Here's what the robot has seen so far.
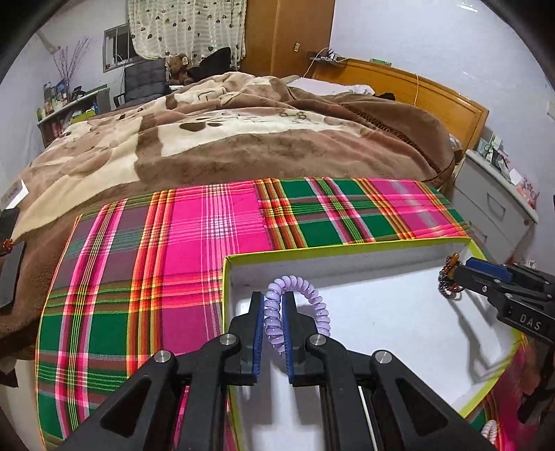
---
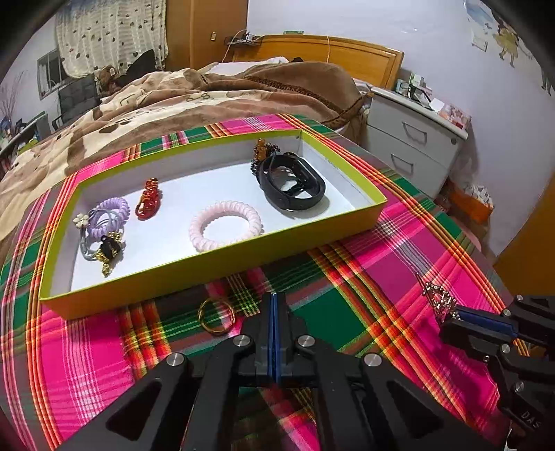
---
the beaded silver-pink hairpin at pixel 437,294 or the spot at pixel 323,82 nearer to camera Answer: the beaded silver-pink hairpin at pixel 437,294
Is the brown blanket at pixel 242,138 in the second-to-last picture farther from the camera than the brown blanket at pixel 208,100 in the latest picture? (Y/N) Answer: N
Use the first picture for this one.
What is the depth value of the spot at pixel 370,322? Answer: ~5.6 inches
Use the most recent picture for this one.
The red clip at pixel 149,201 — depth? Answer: ~6.6 inches
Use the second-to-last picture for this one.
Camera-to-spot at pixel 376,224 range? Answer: ~8.7 inches
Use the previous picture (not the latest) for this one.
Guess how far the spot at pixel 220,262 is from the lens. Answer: ~6.7 inches
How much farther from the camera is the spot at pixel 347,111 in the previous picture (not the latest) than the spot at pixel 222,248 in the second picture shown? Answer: 24.1 inches
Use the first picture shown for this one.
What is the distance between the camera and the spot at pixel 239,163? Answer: ~16.1 inches
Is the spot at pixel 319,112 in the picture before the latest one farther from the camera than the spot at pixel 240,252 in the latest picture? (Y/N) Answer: Y
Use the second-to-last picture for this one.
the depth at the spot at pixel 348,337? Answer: ~5.3 inches
